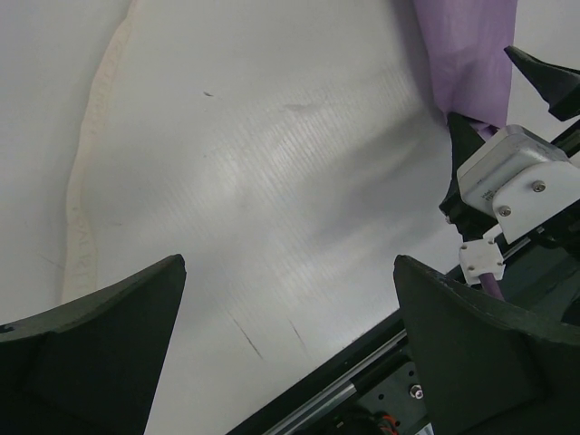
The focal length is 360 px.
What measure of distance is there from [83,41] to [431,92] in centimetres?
30.4

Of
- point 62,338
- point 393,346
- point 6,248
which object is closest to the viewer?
point 62,338

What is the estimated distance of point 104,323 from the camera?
0.087m

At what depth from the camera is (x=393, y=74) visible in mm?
332

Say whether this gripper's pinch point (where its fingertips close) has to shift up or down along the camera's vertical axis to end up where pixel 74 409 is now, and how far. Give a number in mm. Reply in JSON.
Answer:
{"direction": "down", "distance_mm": 23}

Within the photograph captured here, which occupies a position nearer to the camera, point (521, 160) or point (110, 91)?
point (521, 160)

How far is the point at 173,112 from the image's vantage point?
0.944ft

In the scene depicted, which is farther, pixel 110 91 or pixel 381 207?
pixel 381 207

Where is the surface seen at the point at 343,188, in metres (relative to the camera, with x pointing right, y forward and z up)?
(0.048, 0.333, 0.033)

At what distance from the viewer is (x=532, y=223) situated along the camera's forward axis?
0.182 meters

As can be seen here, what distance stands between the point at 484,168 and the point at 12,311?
0.345m

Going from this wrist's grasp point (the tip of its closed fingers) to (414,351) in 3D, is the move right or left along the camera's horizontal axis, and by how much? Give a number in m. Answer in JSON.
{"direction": "right", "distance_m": 0.045}

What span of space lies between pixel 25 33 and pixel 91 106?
0.064 meters

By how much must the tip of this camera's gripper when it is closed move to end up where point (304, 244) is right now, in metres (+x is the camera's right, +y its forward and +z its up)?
(0.014, 0.181, -0.002)

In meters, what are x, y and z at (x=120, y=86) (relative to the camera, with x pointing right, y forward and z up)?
(-0.134, 0.275, 0.107)

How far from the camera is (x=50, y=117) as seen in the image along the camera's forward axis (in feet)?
0.870

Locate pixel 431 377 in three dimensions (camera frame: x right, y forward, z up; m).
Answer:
(0.044, 0.110, -0.048)

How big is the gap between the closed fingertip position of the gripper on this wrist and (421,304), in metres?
0.056

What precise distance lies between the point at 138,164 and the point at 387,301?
0.266m

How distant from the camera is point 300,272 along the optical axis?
333mm

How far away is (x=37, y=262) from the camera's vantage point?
0.275 m

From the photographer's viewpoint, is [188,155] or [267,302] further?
[267,302]

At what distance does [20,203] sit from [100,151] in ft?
0.230

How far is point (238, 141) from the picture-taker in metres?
0.303

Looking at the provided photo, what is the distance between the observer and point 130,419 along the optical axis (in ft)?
0.330

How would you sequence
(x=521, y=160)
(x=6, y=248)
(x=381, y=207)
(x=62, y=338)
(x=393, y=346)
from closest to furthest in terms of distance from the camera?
(x=62, y=338) → (x=521, y=160) → (x=6, y=248) → (x=381, y=207) → (x=393, y=346)

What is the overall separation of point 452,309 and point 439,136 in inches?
11.80
